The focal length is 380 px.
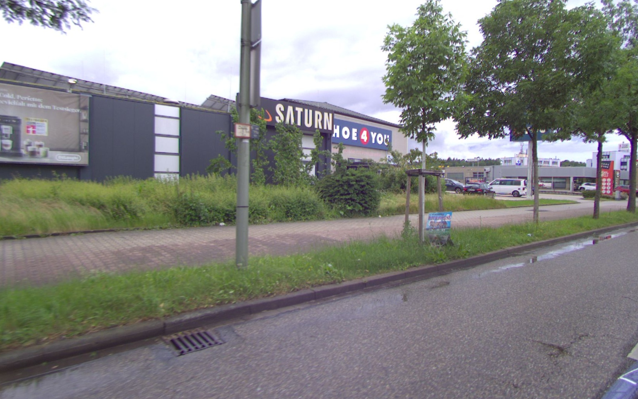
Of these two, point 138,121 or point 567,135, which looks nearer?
point 567,135

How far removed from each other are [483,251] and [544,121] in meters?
4.90

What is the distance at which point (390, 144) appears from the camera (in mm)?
27319

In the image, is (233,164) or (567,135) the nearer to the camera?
(567,135)

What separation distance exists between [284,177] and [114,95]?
1242 centimetres

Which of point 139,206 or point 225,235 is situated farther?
point 139,206

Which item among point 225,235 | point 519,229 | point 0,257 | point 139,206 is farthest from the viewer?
point 519,229

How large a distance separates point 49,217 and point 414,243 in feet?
27.7

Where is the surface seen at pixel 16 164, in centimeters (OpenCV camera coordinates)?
(-1319, -149, 1687)

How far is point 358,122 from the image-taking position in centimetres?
5649

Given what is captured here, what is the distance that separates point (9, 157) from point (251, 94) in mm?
16109

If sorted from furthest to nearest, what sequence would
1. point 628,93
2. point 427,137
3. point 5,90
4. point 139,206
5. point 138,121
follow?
1. point 138,121
2. point 5,90
3. point 628,93
4. point 139,206
5. point 427,137

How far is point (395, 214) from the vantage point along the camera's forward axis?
52.7 ft

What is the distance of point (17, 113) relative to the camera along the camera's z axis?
16.5 metres

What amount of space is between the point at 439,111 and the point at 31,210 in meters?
9.47

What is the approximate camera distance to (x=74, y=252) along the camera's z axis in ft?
23.6

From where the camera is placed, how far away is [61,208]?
9657 millimetres

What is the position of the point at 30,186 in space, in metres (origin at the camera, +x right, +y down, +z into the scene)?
(-9.02, -0.39, 12.11)

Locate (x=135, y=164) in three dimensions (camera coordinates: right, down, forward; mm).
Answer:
(-9547, -1764, 20031)

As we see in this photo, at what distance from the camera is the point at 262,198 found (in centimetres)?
1261

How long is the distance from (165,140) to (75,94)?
4.67 metres

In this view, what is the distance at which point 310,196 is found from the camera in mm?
14017

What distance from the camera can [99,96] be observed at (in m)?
18.8
